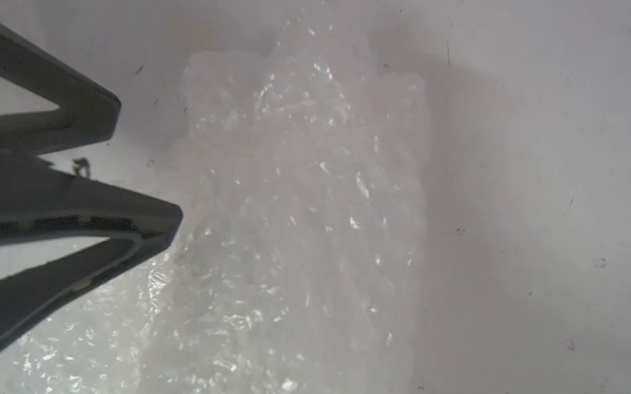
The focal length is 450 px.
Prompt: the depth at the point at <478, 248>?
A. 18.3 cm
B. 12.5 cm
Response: A

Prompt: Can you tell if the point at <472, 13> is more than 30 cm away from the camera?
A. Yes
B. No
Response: B

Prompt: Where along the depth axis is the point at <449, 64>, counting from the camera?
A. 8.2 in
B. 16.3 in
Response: A

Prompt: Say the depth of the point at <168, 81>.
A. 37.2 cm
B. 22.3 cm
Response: B

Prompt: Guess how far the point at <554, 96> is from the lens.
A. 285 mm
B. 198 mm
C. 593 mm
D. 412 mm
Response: B

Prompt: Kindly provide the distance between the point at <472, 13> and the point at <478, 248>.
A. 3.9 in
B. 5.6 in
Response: A

